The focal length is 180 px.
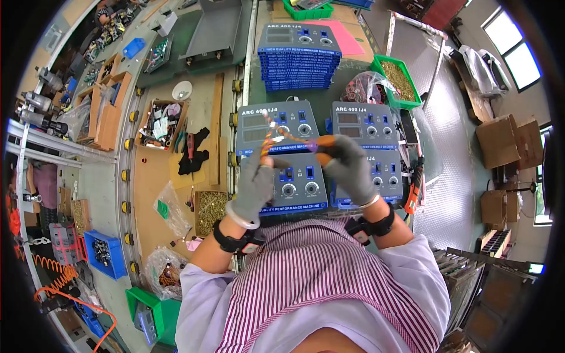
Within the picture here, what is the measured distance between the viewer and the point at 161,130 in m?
0.629

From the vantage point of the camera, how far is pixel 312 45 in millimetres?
396

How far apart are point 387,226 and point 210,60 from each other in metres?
0.817

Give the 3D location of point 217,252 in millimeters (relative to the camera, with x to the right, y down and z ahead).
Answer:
(-118, 145, 297)

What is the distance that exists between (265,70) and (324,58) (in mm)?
183

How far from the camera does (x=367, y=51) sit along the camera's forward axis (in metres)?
0.675

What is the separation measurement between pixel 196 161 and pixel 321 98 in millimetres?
521

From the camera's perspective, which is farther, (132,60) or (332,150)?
(132,60)

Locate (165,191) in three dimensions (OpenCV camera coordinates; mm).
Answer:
(-469, 72, 623)

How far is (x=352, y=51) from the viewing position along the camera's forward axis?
0.666m

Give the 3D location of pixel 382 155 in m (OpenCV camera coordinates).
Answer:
(0.300, -0.055, 0.471)

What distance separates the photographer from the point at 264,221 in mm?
546

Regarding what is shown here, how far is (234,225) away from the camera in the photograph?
29.6 centimetres

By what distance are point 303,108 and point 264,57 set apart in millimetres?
188

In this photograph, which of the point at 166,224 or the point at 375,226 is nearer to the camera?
the point at 375,226

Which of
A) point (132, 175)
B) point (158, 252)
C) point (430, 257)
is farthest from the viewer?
point (132, 175)

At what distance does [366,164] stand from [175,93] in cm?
83.8

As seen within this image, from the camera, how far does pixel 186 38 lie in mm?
625

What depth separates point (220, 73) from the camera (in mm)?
678

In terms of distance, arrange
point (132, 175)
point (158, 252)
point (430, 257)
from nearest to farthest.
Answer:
point (430, 257) < point (158, 252) < point (132, 175)

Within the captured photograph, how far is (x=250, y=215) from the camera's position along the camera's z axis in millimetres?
301

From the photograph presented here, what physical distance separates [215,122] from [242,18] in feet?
1.918
